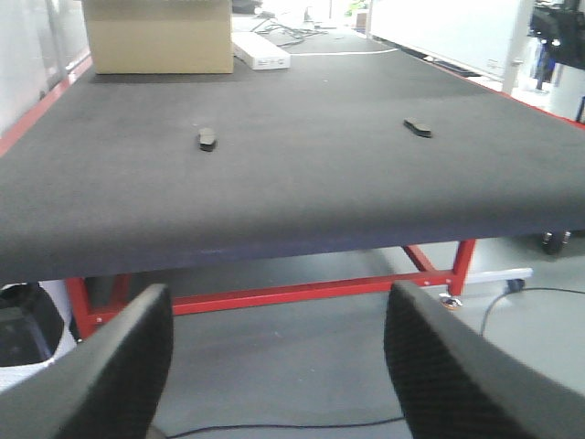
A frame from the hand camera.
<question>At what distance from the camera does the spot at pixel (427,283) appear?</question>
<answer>approximately 1.65 meters</answer>
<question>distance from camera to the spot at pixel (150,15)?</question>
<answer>approximately 1.42 meters</answer>
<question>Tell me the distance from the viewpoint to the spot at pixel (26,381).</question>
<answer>approximately 0.07 meters</answer>
